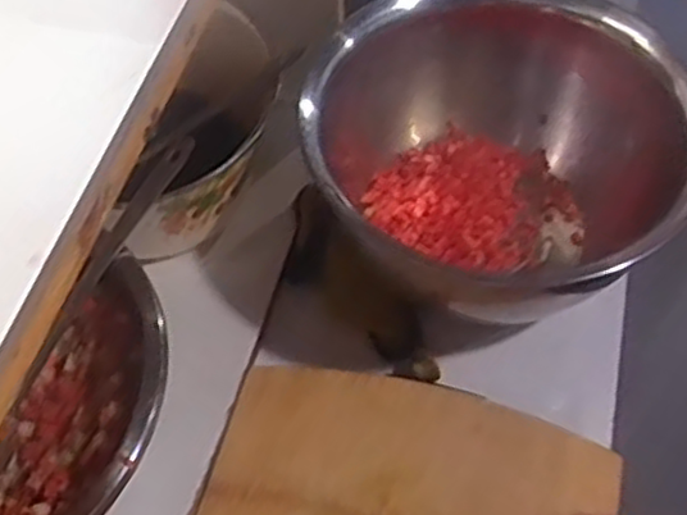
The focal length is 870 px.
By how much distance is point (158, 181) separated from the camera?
0.588 meters

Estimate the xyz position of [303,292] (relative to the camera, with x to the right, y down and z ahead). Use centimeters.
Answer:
(-3.4, 2.9, 73.0)

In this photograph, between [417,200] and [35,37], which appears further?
[417,200]

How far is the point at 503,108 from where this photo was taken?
78.3 centimetres

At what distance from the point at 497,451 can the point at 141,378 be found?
257 millimetres

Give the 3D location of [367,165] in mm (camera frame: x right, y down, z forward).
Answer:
(21, -81, 771)

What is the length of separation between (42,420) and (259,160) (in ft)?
0.983

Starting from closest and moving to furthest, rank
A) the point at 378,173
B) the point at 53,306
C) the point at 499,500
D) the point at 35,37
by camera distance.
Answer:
the point at 53,306 → the point at 35,37 → the point at 499,500 → the point at 378,173

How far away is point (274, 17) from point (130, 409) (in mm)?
341

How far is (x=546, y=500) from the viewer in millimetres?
612

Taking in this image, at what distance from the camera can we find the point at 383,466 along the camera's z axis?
24.41 inches

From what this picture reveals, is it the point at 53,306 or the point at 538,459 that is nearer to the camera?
the point at 53,306

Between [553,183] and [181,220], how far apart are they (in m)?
0.338

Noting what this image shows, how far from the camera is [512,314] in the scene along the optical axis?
632 mm

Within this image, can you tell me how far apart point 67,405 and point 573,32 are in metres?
0.497

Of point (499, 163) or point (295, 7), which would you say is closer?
point (295, 7)

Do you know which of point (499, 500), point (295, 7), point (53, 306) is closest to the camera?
point (53, 306)

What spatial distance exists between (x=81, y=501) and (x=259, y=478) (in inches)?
5.10

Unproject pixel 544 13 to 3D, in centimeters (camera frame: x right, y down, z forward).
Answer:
(16.5, -20.1, 71.8)

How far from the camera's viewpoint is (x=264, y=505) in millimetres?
608

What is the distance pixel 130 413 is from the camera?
1.845ft

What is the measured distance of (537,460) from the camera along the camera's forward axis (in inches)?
24.68

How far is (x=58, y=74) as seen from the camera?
37.5 centimetres
